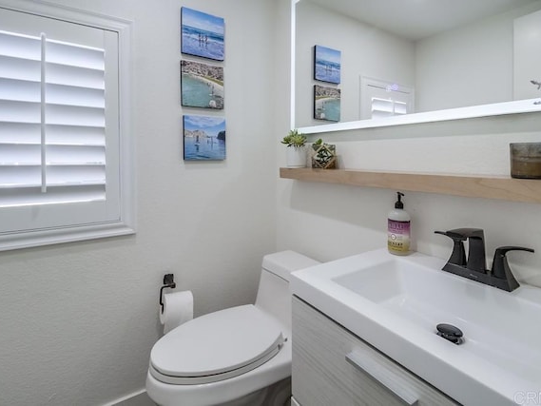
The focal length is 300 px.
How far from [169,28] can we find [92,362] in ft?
5.12

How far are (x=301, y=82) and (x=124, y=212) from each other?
1.09 m

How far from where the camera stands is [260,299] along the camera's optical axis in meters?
1.55

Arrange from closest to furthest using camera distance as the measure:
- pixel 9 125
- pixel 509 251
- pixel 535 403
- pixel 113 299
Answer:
pixel 535 403, pixel 509 251, pixel 9 125, pixel 113 299

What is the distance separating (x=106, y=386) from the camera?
4.51 feet

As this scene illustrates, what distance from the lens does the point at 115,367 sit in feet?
4.57

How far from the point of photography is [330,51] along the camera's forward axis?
146 centimetres

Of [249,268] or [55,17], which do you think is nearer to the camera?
[55,17]

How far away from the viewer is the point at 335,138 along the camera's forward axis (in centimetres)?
143

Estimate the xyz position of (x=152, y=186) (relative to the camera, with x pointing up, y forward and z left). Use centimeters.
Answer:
(8, 143, 56)

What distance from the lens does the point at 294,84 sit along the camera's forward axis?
1.63 m

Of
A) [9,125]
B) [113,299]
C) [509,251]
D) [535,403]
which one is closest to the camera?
[535,403]

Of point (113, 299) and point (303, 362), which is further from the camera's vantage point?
point (113, 299)

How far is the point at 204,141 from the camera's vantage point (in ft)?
5.04

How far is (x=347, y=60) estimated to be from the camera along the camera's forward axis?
4.52 feet

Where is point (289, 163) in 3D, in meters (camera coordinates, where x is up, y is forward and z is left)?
(0.20, 1.53, -0.10)

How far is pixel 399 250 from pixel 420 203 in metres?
0.18

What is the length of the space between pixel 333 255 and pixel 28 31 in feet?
5.02

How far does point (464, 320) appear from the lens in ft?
2.73

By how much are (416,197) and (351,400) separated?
0.70 metres

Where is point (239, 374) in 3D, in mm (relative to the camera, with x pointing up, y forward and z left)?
(-600, 1063, 110)

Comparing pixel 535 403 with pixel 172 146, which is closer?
pixel 535 403

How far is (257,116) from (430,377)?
1.47 m
